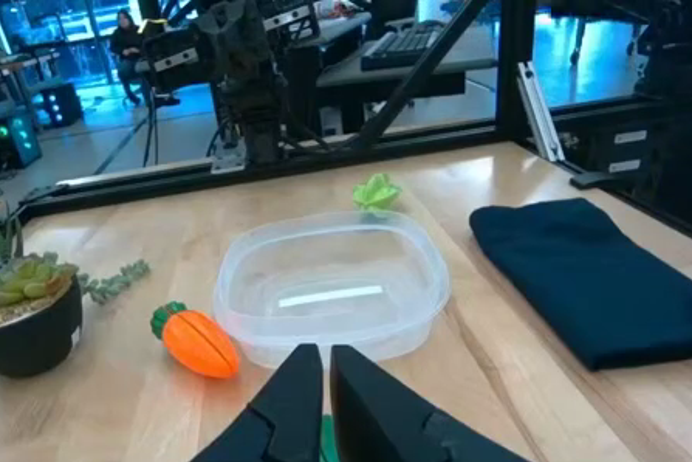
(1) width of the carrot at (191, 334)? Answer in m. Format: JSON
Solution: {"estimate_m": 0.038}
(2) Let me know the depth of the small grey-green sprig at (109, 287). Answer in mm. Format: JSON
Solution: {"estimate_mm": 499}
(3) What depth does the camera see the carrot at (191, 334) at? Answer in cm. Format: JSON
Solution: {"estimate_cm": 35.8}
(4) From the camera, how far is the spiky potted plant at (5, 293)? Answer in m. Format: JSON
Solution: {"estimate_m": 0.374}
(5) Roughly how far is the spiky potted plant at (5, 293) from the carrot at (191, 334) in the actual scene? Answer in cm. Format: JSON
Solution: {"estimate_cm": 14.7}
